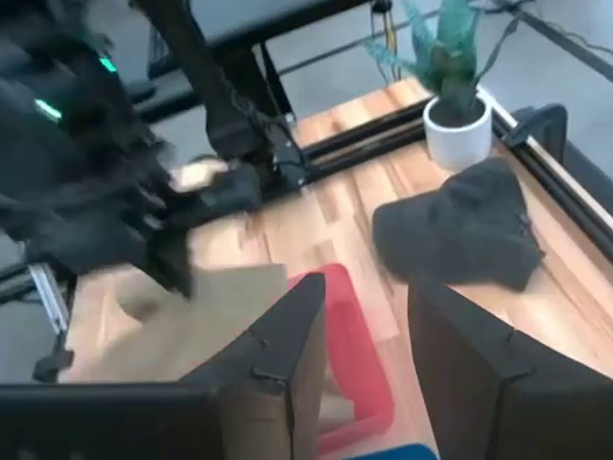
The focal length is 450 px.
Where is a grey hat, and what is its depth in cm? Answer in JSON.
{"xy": [463, 226], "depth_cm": 54.0}
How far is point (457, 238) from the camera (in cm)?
53.1
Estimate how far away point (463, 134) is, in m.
0.62
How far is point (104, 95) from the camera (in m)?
0.29
